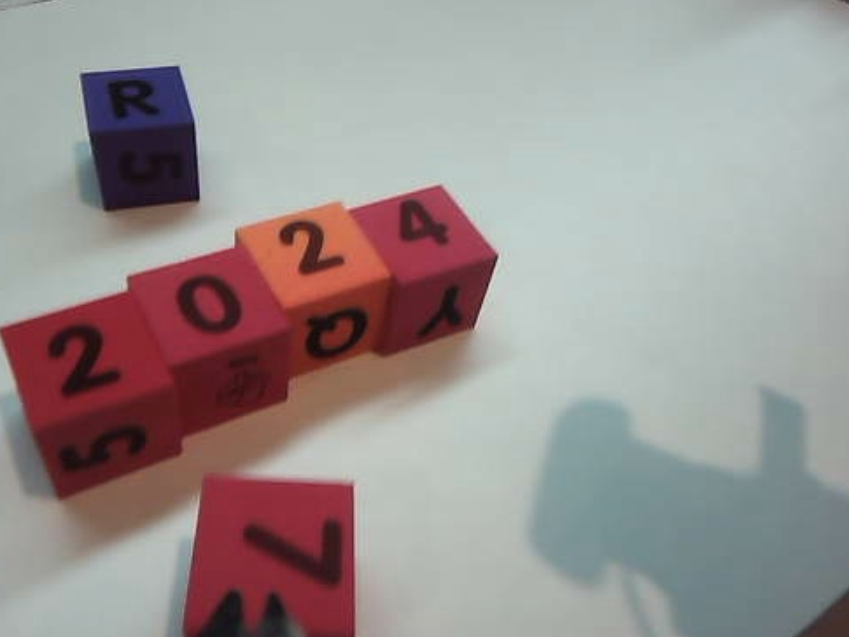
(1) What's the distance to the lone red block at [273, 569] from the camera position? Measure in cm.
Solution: Estimated at 24.3 centimetres.
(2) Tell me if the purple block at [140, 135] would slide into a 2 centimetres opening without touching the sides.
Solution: No.
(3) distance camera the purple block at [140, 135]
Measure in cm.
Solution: Estimated at 38.5 centimetres.
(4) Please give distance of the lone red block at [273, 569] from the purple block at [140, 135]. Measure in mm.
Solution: Around 229 millimetres.
